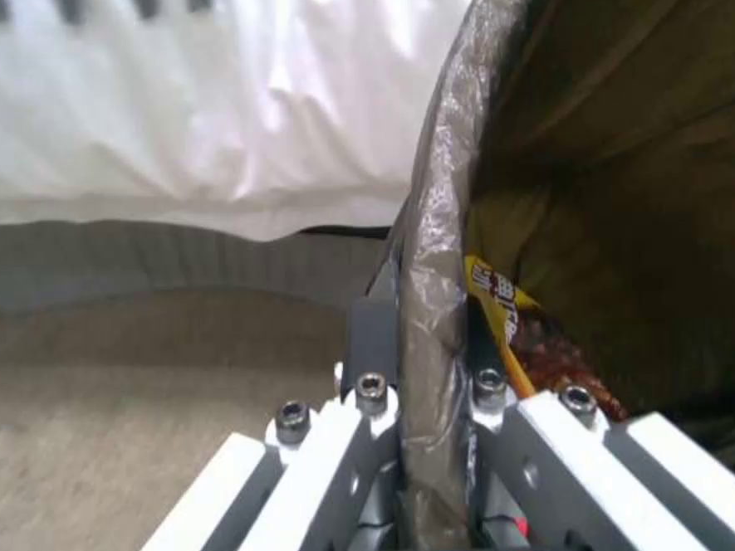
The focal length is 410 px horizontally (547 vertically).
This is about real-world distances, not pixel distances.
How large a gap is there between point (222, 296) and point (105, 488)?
263mm

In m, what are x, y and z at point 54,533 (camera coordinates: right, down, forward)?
(-0.366, 0.227, 0.483)

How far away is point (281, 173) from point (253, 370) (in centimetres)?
30.3

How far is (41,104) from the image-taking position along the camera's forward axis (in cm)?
36.2

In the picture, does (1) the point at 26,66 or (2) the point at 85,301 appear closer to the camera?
(1) the point at 26,66

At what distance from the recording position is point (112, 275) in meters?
0.658

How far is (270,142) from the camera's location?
0.367 meters

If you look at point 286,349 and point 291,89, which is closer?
point 291,89

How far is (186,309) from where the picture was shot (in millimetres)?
680

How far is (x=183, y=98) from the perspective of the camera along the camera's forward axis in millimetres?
357

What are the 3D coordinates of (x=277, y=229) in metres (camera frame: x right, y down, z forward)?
(-0.095, -0.037, 0.437)

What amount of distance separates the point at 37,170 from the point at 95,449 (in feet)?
0.946

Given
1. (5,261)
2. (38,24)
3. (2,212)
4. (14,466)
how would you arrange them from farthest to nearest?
1. (5,261)
2. (14,466)
3. (2,212)
4. (38,24)

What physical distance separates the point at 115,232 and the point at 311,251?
0.289 meters

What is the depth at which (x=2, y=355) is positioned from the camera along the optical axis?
617 mm

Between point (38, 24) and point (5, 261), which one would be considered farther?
point (5, 261)

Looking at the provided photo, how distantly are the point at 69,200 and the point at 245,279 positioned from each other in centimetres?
28.9

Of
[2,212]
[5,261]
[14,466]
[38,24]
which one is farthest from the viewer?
[5,261]

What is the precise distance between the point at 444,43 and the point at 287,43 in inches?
5.02

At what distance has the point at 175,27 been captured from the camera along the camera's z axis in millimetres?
330

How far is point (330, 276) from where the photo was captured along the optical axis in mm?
668

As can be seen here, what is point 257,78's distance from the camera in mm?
342

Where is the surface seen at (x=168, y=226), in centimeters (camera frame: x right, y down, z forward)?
(-30.1, -5.5, 62.2)
